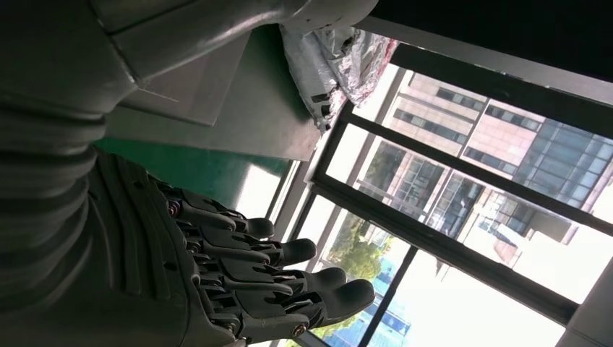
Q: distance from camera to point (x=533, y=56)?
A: 21.1 centimeters
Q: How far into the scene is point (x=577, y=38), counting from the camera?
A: 20.2 centimeters
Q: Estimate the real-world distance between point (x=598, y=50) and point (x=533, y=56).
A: 3.4 centimeters
